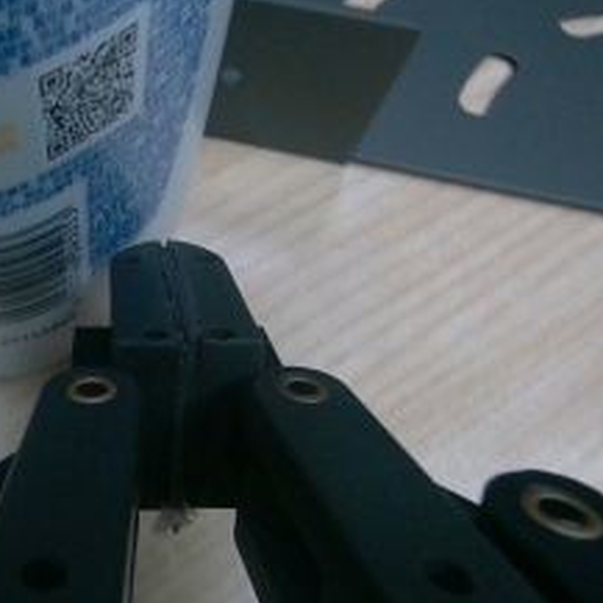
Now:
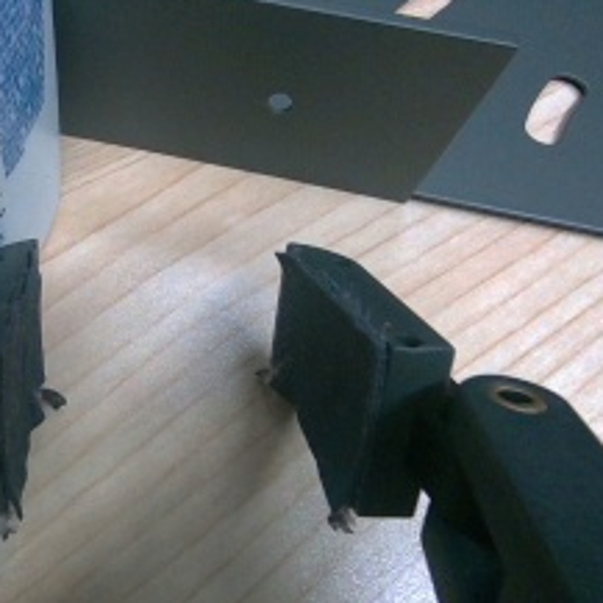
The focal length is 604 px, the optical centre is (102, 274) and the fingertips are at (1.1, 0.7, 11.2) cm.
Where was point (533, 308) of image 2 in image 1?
[449, 256]
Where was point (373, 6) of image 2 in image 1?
out of view
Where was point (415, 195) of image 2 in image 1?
[354, 159]
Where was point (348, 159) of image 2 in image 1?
[295, 126]
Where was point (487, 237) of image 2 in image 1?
[416, 196]
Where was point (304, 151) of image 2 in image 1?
[256, 119]
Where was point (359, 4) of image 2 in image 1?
out of view
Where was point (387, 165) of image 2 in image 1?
[328, 131]
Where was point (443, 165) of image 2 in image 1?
[376, 132]
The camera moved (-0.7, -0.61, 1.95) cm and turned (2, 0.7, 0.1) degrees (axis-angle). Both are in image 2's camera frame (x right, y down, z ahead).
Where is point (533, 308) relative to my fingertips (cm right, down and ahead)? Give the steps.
Match in image 1: (449, 256)
Lens distortion: small
Without the rotation = (449, 256) rotated by (-2, -0.7, -0.1) degrees = (439, 277)
Shift in x = 439 - 533 = -94 px
Pixels from centre = 439 - 102 = 337 px
Depth = (focal length × move right - pixels from centre × move ahead) / shift = (604 × (-0.7) - 337 × 1.95) / (-94) = (-422.8 - 657.15) / (-94) = -1079.95 / (-94) = 11.5 cm
Right of the camera = (x - centre x) × depth / focal length = (533 - 102) × 11.5 / 604 = 8.2 cm
Down from the camera = (y - centre y) × depth / focal length = (308 - 274) × 11.5 / 604 = 0.6 cm
Offset = (right, down, depth) - fingertips = (8.2, 0.6, 11.5) - (1.1, 0.7, 11.2) = (7.1, -0.1, 0.3) cm
Is that point where the fingertips would close? no
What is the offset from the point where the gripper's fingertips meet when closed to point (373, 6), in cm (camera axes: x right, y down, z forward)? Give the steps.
Match in image 1: out of view, so can't triangulate
Estimated depth ≈ 15.5 cm
Right of the camera = (x - centre x) × depth / focal length = (373 - 102) × 15.5 / 604 = 7.0 cm
Down from the camera = (y - centre y) × depth / focal length = (6 - 274) × 15.5 / 604 = -6.9 cm
Offset = (right, down, depth) - fingertips = (7.0, -6.9, 15.5) - (1.1, 0.7, 11.2) = (5.9, -7.6, 4.3) cm
Is that point where the fingertips would close? no
